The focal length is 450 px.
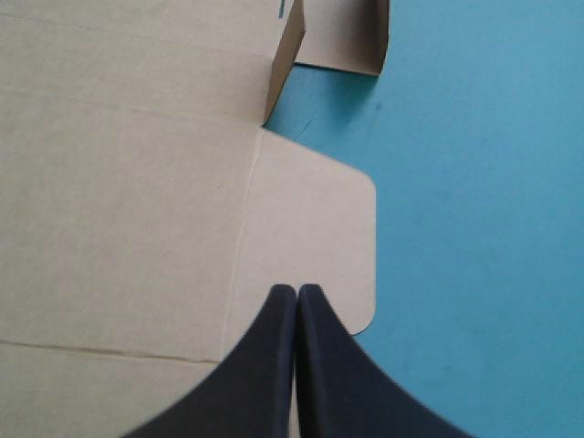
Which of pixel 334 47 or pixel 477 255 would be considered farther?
pixel 334 47

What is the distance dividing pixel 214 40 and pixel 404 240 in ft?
0.84

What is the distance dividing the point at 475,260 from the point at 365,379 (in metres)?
0.29

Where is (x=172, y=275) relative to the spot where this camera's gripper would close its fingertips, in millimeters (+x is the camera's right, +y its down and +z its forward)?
(-80, 19, 179)

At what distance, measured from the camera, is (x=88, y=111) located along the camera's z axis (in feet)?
1.19

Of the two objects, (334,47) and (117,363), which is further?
(334,47)

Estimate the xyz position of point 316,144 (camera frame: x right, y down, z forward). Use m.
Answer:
(0.021, -0.045, 0.378)

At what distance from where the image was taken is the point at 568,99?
44.8 centimetres

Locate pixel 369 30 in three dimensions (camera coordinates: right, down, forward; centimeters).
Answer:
(8.1, -17.3, 46.7)

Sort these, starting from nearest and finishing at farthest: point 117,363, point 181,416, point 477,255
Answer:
point 181,416, point 117,363, point 477,255

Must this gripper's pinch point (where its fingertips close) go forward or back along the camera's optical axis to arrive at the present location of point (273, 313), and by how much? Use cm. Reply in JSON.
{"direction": "back", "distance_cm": 2.3}

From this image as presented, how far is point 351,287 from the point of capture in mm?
313

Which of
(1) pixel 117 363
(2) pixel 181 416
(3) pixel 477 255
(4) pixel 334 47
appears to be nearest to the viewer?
(2) pixel 181 416

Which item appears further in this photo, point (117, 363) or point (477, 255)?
point (477, 255)

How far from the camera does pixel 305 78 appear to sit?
1.369ft

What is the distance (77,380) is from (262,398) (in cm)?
23.7

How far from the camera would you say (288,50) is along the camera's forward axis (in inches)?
14.69

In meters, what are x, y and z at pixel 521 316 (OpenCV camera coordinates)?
(0.162, 0.083, 0.319)

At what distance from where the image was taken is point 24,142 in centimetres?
34.0

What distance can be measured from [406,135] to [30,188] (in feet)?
0.98

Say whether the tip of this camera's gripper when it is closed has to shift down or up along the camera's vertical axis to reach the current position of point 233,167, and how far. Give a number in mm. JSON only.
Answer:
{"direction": "up", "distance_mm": 56}

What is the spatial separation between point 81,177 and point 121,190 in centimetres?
3.1

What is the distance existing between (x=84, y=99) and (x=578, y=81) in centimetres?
47.4

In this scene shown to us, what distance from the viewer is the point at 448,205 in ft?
1.19

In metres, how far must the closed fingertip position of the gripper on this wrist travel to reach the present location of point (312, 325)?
0.03

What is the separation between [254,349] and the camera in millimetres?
86

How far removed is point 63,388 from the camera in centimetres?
25.8
